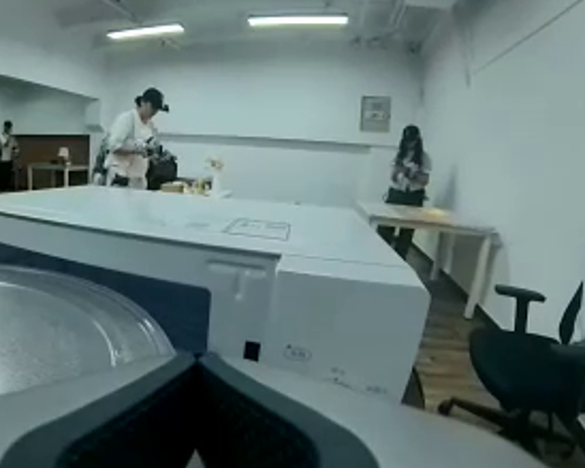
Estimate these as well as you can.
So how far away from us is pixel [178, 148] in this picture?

5025 millimetres

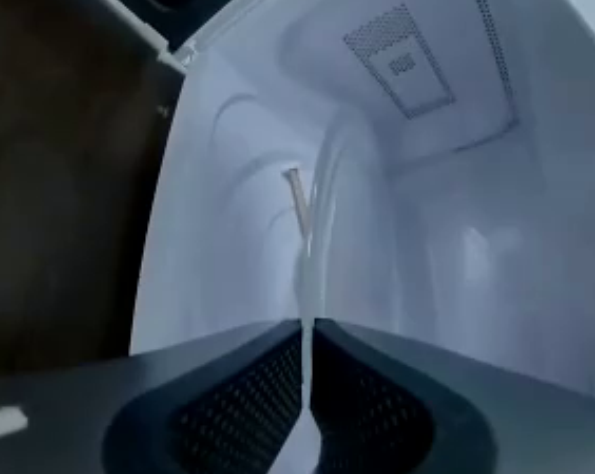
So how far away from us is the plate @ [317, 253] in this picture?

247 millimetres

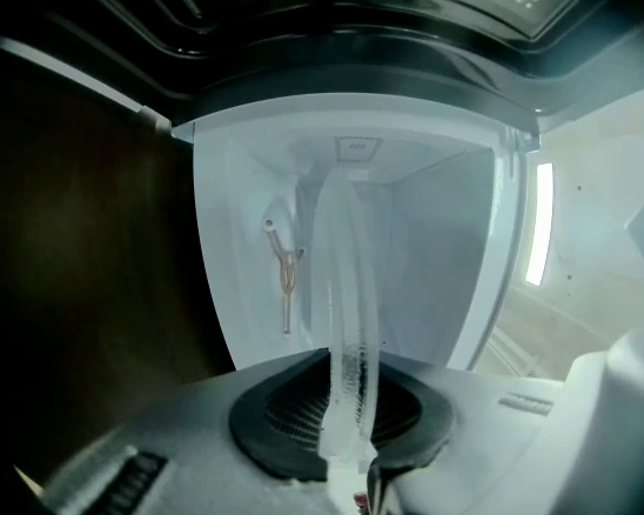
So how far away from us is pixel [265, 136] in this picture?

105 millimetres

